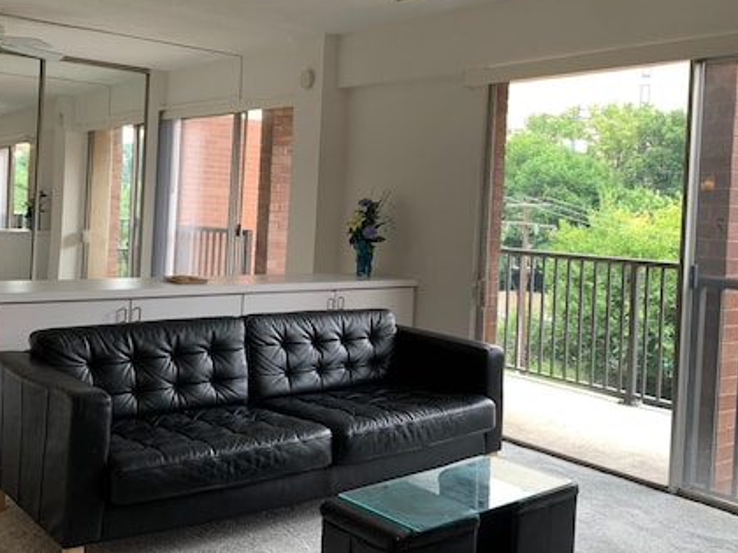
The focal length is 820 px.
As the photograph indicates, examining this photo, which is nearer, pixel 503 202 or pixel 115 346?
pixel 115 346

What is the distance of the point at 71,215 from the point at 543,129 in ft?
14.0

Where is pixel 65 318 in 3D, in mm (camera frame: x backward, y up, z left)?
(-3766, -187, 1367)

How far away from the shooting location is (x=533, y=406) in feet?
18.6

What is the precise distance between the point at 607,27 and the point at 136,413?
9.55ft

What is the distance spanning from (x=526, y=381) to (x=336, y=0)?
127 inches

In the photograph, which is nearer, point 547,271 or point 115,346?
point 115,346

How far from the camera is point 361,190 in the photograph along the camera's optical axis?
5.72 meters

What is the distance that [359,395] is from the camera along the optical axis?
3834 mm

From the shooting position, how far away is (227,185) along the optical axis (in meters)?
7.12

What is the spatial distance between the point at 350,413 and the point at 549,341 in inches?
125

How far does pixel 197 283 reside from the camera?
4285 millimetres

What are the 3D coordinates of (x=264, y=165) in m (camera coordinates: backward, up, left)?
(-6.85, 0.93, 0.87)

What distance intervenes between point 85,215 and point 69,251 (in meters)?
0.37

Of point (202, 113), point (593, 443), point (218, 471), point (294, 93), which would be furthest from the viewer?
point (202, 113)

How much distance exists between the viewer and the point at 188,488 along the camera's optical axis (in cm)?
286

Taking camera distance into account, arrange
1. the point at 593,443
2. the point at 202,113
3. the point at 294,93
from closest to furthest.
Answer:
1. the point at 593,443
2. the point at 294,93
3. the point at 202,113

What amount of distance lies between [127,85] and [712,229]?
5.75 meters

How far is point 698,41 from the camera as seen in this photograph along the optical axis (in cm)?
369

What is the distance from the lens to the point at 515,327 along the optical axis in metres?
6.49

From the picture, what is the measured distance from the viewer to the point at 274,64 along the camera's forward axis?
20.8 ft

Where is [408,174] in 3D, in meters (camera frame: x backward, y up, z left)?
(-5.34, 0.67, -0.26)

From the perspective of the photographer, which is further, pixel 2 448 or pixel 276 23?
pixel 276 23
